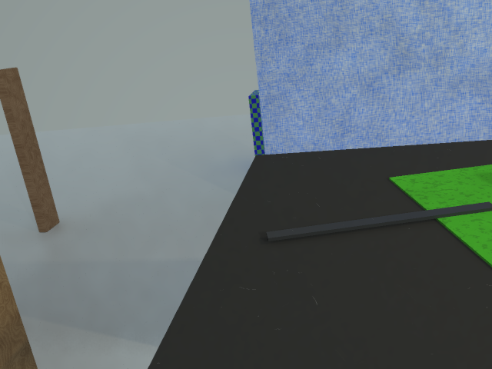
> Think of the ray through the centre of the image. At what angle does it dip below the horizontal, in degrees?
19
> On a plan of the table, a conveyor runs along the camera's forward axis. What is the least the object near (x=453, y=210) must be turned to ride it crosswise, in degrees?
4
